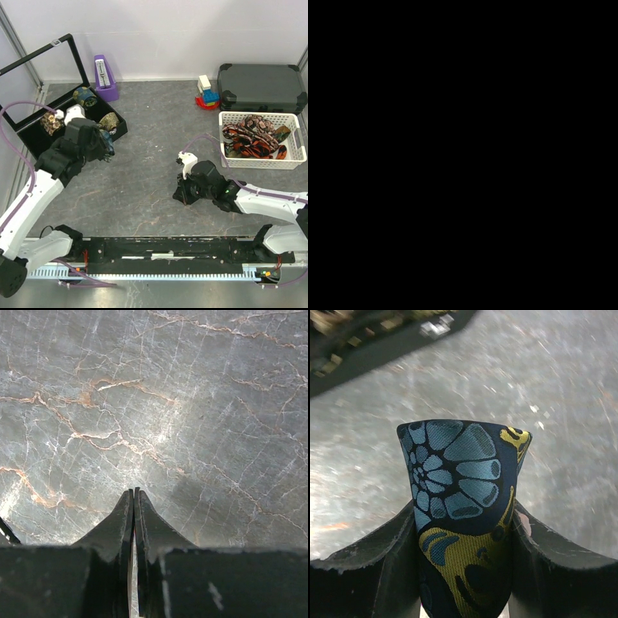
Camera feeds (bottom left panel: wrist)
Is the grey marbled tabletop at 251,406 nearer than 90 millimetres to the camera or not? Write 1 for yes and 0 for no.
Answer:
0
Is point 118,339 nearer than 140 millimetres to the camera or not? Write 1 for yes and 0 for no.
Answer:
0
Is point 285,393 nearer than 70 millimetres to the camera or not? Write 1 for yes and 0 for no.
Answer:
0
